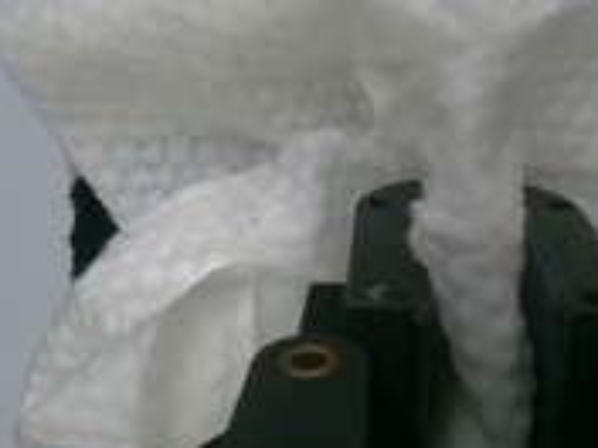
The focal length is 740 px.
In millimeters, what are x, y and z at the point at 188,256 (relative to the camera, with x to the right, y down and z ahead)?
(-17, 5, 119)

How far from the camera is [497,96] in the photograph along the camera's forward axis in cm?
9.0

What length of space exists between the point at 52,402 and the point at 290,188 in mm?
46

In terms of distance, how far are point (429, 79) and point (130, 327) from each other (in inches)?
2.19

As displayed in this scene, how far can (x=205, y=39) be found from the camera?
0.11 m

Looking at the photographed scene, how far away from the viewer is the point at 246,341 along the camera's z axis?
0.341 ft

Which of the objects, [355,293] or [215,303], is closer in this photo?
[355,293]

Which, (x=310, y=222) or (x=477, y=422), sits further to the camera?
(x=310, y=222)

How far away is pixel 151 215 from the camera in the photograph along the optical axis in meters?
0.13

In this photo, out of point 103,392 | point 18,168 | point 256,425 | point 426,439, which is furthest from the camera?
point 18,168

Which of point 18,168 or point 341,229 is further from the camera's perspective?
point 18,168

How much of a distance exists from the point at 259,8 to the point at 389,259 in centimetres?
4.0

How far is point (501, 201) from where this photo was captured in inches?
3.45

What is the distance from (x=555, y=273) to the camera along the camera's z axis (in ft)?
0.25

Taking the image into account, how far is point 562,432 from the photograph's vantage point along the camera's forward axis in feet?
0.24

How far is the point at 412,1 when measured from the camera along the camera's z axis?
9.8cm

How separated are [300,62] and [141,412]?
54 millimetres

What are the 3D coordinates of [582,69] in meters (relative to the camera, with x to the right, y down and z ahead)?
(0.043, -0.023, 0.106)

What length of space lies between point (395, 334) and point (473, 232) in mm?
17

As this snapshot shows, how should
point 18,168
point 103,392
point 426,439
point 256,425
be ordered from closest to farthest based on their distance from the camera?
point 256,425
point 426,439
point 103,392
point 18,168

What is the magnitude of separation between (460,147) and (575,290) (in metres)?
0.02

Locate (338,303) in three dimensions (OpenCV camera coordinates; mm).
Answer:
(5, 9, 87)

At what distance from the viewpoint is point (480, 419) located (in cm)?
8.4
